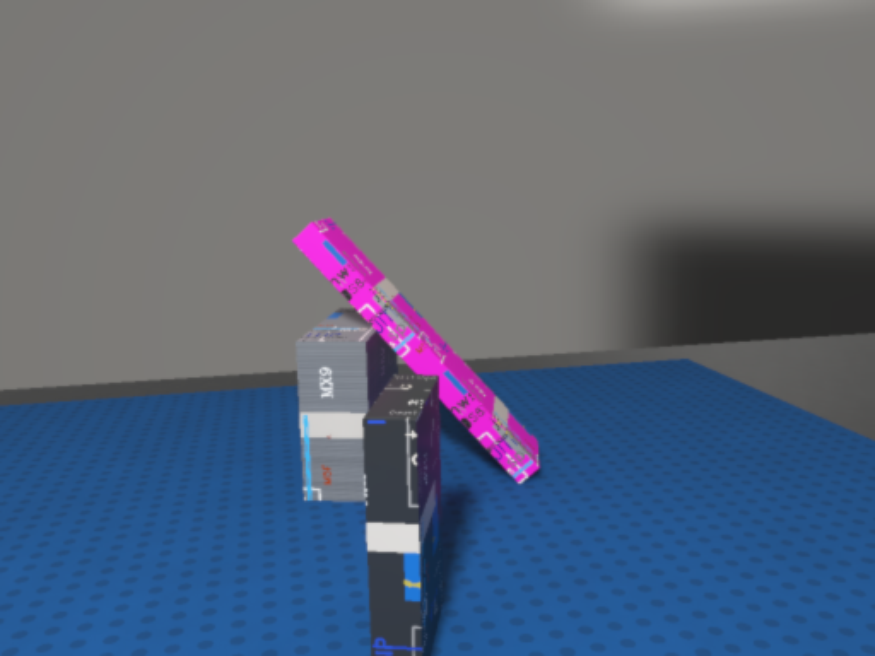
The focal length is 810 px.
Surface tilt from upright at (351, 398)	0°
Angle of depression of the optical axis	11°
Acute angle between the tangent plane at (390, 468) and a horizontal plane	90°
